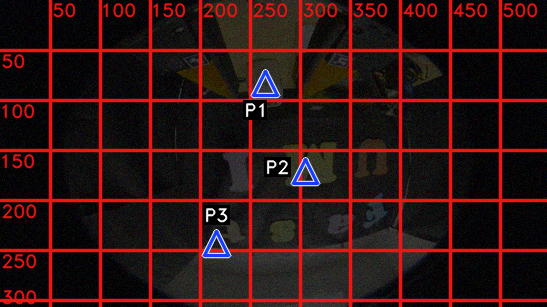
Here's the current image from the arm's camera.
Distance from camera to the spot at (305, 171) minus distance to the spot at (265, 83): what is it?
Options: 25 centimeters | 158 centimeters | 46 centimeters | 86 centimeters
46 centimeters
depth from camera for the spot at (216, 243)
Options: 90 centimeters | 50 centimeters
90 centimeters
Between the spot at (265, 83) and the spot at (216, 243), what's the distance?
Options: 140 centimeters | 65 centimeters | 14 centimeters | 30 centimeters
140 centimeters
